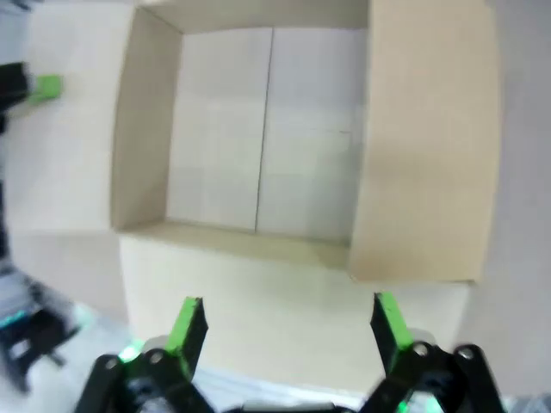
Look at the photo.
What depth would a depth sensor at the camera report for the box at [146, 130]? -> It's about 32.9 cm away.
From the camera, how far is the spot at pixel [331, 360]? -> Estimated at 27.1 cm.
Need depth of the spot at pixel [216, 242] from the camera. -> Maybe 31.4 cm.
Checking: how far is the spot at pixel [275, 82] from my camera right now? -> The camera is 33.6 cm from the spot at pixel [275, 82].
